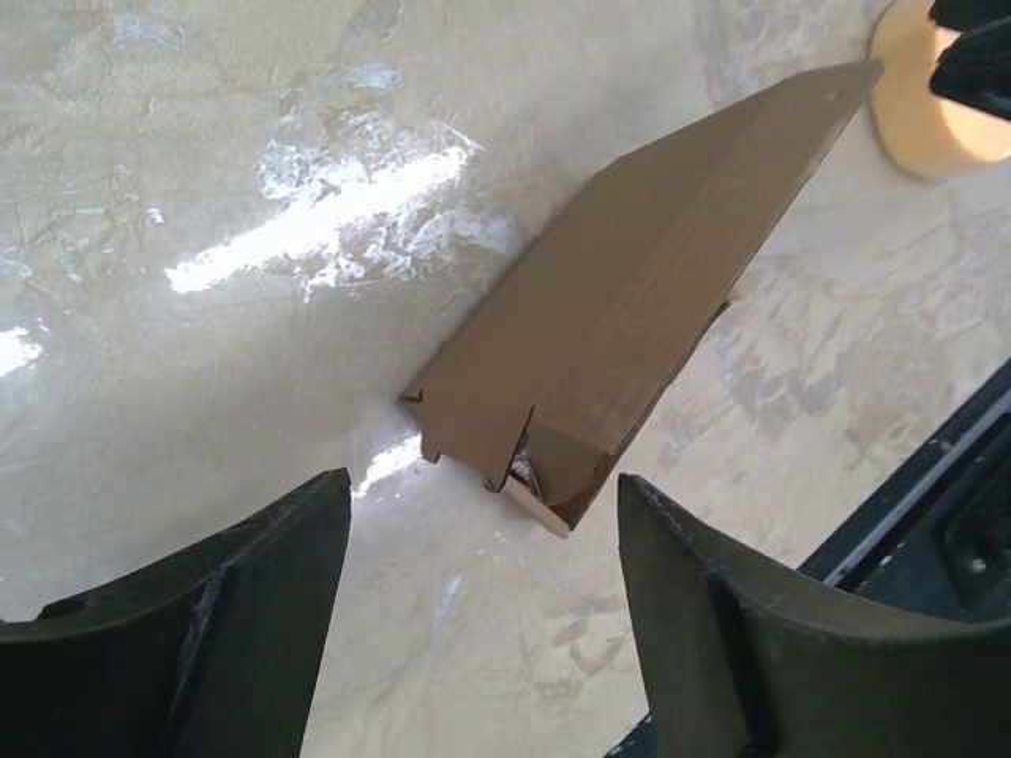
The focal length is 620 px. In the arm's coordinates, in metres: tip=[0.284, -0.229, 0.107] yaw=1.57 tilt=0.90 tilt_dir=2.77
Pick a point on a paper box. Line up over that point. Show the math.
Paper box: pixel (539, 394)
Going straight down, the gripper lands at: (475, 483)
Offset right in the picture ≈ 0.011 m
Offset up in the picture ≈ 0.022 m
Picture right, in the arm's axes = (cos(yaw), sin(yaw)) = (cos(1.57), sin(1.57)) = (0.001, 1.000)
Picture up, in the arm's axes = (-sin(yaw), cos(yaw)) = (-1.000, 0.001)
Move = offset right · picture right + offset up · picture up = 0.011 · (0.001, 1.000) + 0.022 · (-1.000, 0.001) = (-0.022, 0.011) m
Target = tip + move = (0.284, -0.229) + (-0.022, 0.011) = (0.262, -0.218) m
Distance to move = √((-0.022)² + 0.011²) = 0.025 m
Lined up to begin with (within 0.02 m)? 0.025 ≥ 0.02, so no
